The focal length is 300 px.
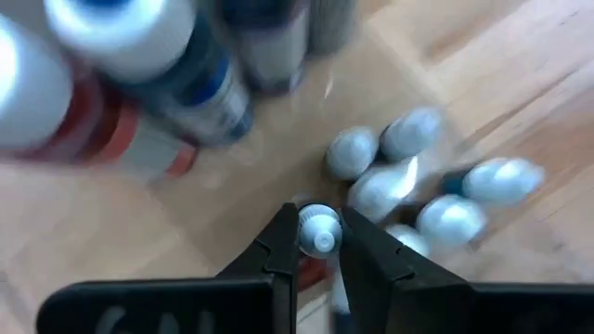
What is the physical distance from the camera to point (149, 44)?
0.067 meters

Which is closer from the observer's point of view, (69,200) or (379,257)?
(379,257)

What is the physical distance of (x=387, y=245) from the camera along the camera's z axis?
0.075m

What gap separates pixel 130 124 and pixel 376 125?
118 mm

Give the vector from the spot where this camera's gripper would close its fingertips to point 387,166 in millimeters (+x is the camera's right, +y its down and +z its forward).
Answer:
(31, -21, 31)

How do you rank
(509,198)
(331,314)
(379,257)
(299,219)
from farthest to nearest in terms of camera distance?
(331,314), (509,198), (299,219), (379,257)

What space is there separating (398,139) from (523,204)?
0.297 ft

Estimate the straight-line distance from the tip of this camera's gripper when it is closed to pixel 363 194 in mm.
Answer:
19

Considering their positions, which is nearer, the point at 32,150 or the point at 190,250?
the point at 32,150

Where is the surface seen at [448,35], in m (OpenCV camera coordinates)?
(0.085, -0.076, 0.169)

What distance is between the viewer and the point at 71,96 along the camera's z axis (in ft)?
0.230

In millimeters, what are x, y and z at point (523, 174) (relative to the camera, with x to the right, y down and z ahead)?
(85, 2, 112)

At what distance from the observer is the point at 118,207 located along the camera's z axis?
0.511ft

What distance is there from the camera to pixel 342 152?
121 millimetres

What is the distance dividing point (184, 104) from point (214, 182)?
0.234 ft

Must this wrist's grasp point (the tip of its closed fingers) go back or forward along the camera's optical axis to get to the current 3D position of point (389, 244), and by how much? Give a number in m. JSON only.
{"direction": "back", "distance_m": 0.034}

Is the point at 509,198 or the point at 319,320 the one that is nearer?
the point at 509,198

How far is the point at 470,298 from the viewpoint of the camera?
0.127 ft

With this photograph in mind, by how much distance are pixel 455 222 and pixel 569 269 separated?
0.098 metres

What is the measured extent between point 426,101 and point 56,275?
0.214 metres

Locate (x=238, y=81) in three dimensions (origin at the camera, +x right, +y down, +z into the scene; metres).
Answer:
(-0.024, -0.035, 0.117)

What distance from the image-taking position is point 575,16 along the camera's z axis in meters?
0.170

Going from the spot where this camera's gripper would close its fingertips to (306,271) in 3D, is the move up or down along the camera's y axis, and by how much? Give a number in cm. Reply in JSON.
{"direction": "down", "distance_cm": 2.8}

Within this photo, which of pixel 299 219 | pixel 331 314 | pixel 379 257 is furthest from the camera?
pixel 331 314

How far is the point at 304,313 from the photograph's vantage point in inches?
5.86

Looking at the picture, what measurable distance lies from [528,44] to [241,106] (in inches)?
6.53

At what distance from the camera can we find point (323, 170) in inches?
6.25
